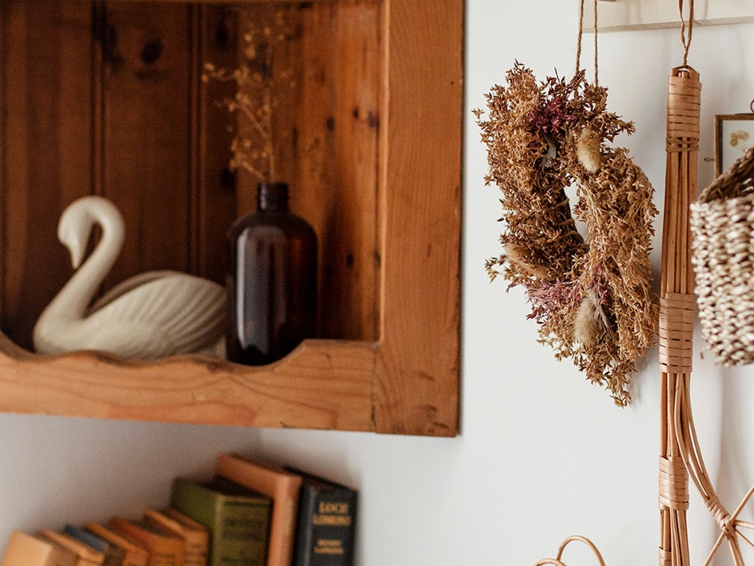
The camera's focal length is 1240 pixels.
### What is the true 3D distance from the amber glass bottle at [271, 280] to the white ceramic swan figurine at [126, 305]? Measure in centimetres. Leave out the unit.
13.6

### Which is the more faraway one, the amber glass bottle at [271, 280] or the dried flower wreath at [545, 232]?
amber glass bottle

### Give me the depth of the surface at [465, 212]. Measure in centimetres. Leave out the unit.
106.8

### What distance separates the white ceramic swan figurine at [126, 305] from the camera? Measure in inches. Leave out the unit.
44.4

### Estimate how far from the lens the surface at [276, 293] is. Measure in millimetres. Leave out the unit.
1118

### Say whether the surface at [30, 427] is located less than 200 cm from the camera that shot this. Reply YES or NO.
YES

